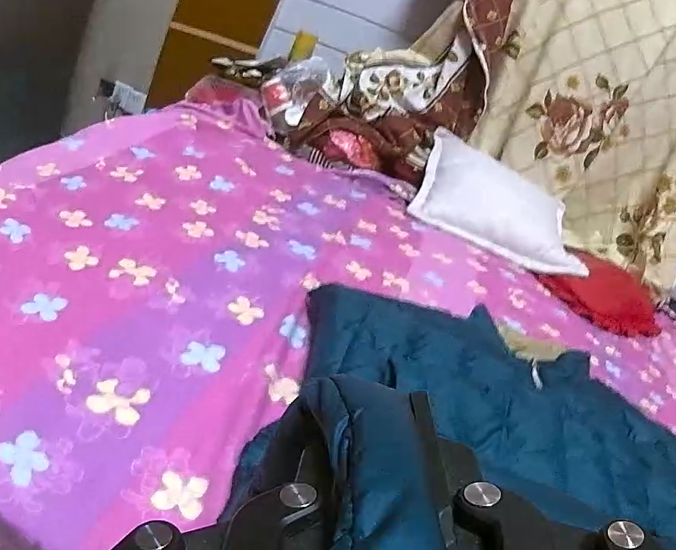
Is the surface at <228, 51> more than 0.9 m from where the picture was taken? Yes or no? Yes
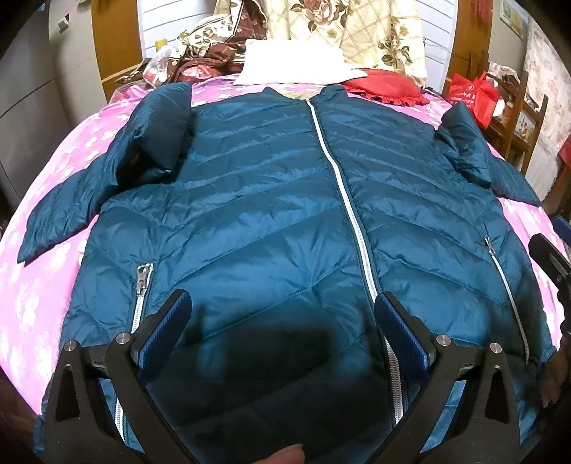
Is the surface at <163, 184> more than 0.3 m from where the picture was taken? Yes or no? No
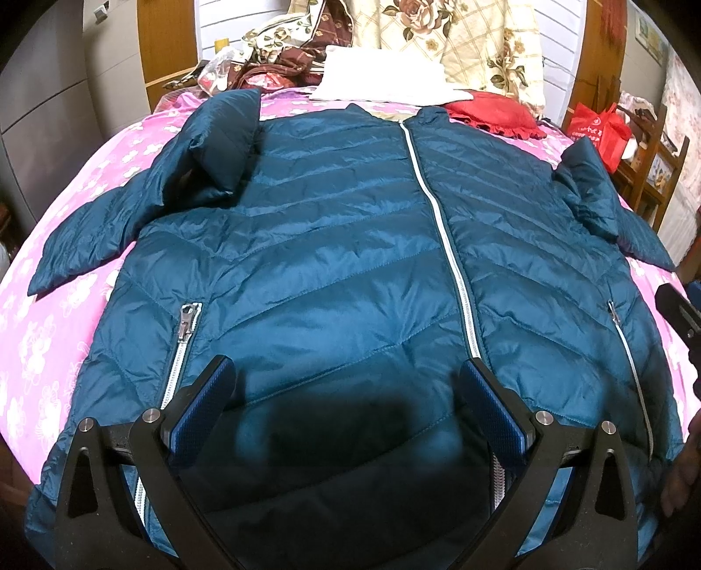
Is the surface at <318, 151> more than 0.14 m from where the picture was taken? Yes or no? Yes
